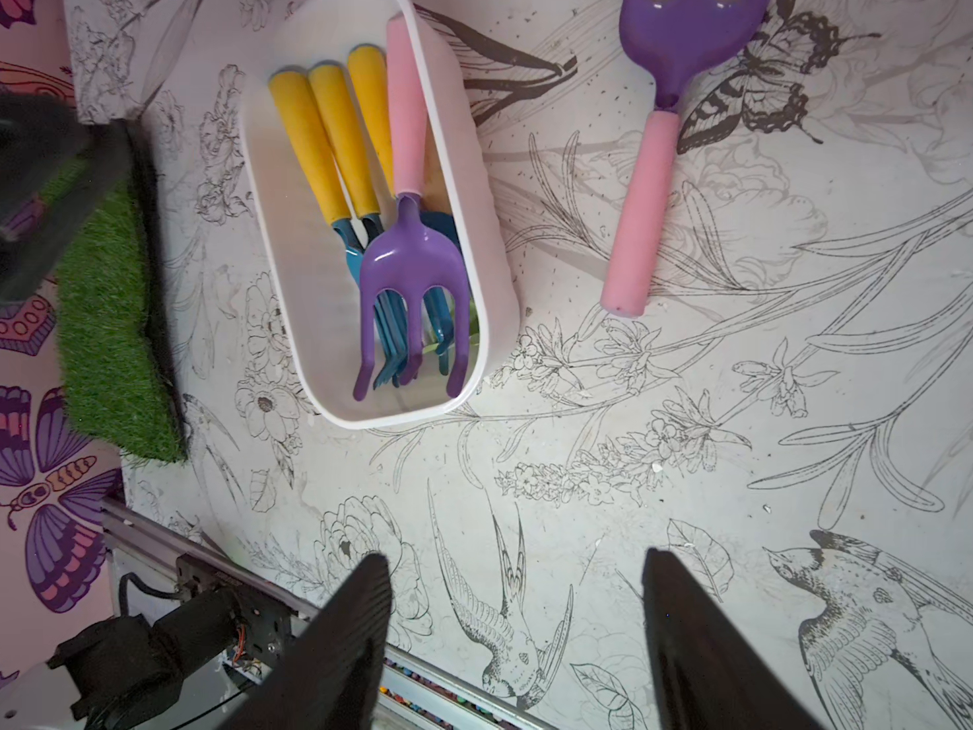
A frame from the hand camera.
Prompt: Robot, how far forward along the approach axis is the pink handle at column 631, row 265 from your fingertips? Tell me briefly.
Response: Around 16.7 centimeters to go.

Prompt: Is the pink handle at column 631, row 265 sitting left or right of the fingertips? Tell me briefly.
Response: Pretty sure it's right.

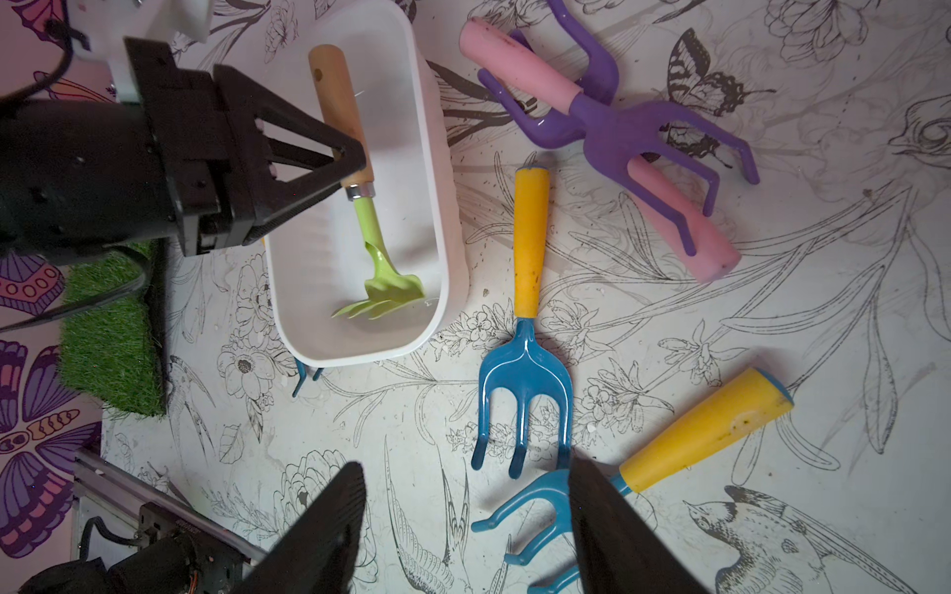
Prompt: Robot, how far forward along the approach axis is the pink handle at column 487, row 46 from your fingertips? Tell me briefly.
Response: Around 22.2 centimeters to go.

Prompt: Is the pink handle at column 487, row 46 sitting left or right of the fingertips? Tell me briefly.
Response: Pretty sure it's right.

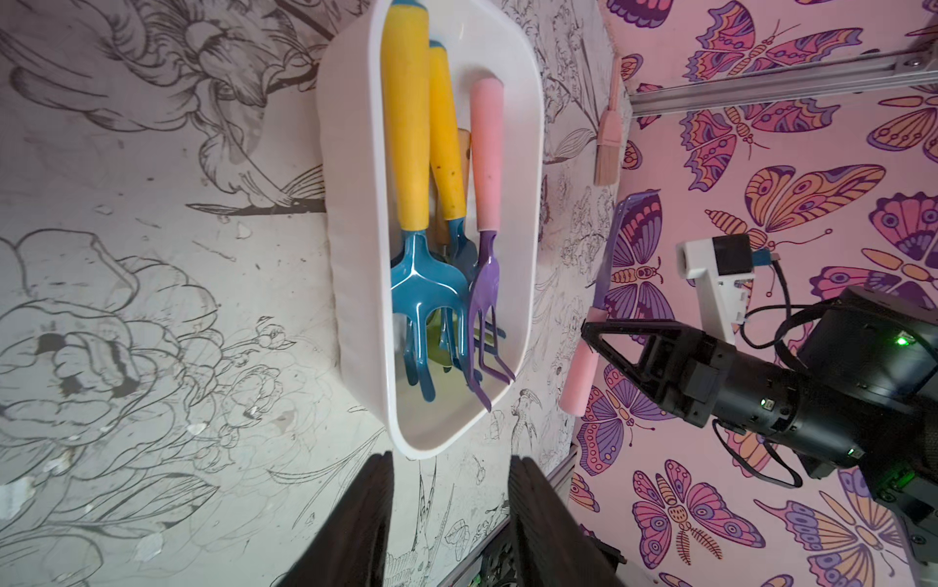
Prompt: Robot, how far forward along the approach axis is the white storage box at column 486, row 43 from your fingertips? Tell me briefly.
Response: Around 19.1 centimeters to go.

Prompt: Is the pink handle at column 486, row 99 sitting left or right of the fingertips? Tell me briefly.
Response: Pretty sure it's right.

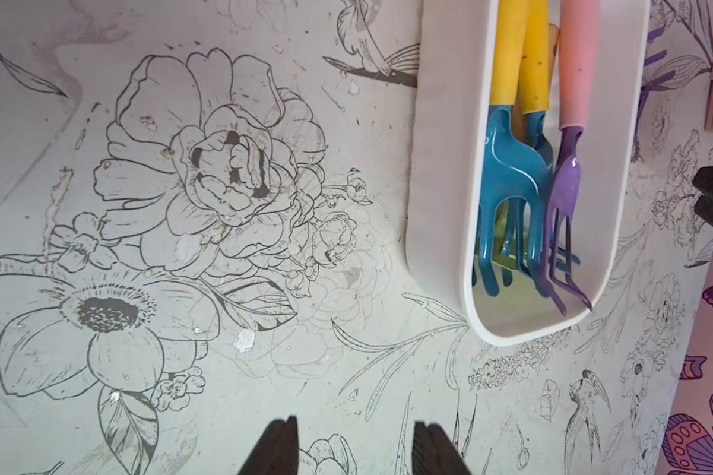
Prompt: Robot, how far forward along the approach axis is the pink handle at column 580, row 0 from your fingertips? Tell me briefly.
Response: Around 24.6 centimeters to go.

Prompt: Is the pink handle at column 580, row 0 sitting left or right of the fingertips? Tell me briefly.
Response: Pretty sure it's right.

